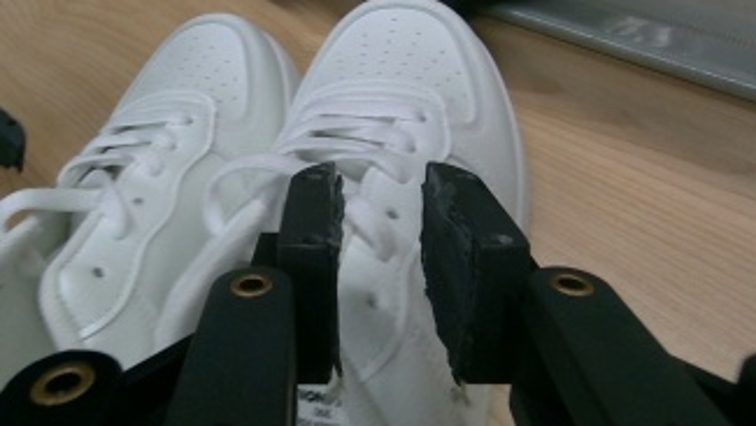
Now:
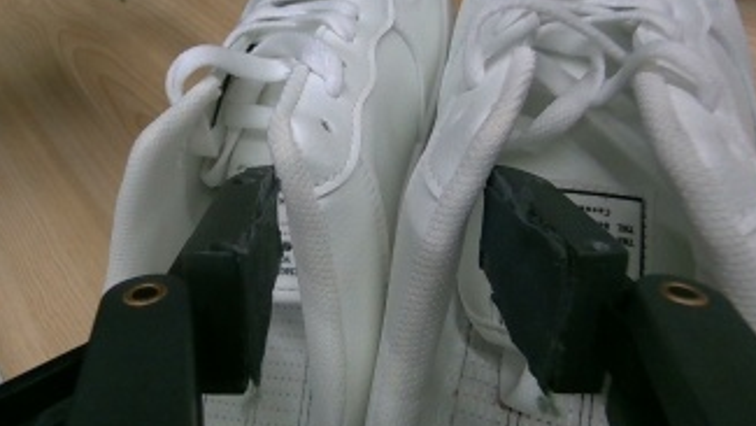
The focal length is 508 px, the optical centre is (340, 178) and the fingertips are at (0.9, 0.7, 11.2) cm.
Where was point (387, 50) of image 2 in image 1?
[200, 174]
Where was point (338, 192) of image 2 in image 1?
[106, 329]
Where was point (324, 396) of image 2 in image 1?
out of view
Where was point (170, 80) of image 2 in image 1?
out of view
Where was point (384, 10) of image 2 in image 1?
[204, 135]
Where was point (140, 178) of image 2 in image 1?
out of view
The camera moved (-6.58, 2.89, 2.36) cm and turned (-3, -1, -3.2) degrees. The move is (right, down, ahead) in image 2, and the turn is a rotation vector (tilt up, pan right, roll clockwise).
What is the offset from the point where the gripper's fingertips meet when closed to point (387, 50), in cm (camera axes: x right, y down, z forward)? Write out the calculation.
Same point in image 1: (200, 174)
Lens distortion: small
Corrected for the turn = (200, 174) rotated by (3, 1, 3.2) degrees = (210, 140)
Shift in x = 210 − 387 = -177 px
Pixels from centre = 210 − 340 = -130 px
Depth = (focal length × move right − pixels from centre × move ahead) ÷ shift = (508 × (-6.58) − (-130) × 2.36) ÷ (-177) = (-3342.64 − (-306.8)) ÷ (-177) = -3035.84 ÷ (-177) = 17.2 cm
Right of the camera = (x − centre x) × depth ÷ focal length = (387 − 340) × 17.2 ÷ 508 = 1.6 cm
Down from the camera = (y − centre y) × depth ÷ focal length = (50 − 178) × 17.2 ÷ 508 = -4.3 cm
From the fingertips = (right, down, depth) − fingertips = (1.6, -4.3, 17.2) − (0.9, 0.7, 11.2) = (0.7, -5.0, 6.0) cm
Between the fingers? no
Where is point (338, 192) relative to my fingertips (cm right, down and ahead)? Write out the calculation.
Same point in image 1: (106, 329)
Lens distortion: small
Corrected for the turn = (106, 329) rotated by (3, 1, 3.2) degrees = (113, 287)
Shift in x = 113 − 338 = -225 px
Pixels from centre = 113 − 340 = -227 px
Depth = (focal length × move right − pixels from centre × move ahead) ÷ shift = (508 × (-6.58) − (-227) × 2.36) ÷ (-225) = (-3342.64 − (-535.72)) ÷ (-225) = -2806.92 ÷ (-225) = 12.5 cm
Right of the camera = (x − centre x) × depth ÷ focal length = (338 − 340) × 12.5 ÷ 508 = 0.0 cm
Down from the camera = (y − centre y) × depth ÷ focal length = (192 − 178) × 12.5 ÷ 508 = 0.3 cm
From the fingertips = (right, down, depth) − fingertips = (0.0, 0.3, 12.5) − (0.9, 0.7, 11.2) = (-0.9, -0.4, 1.3) cm
Between the fingers? maybe
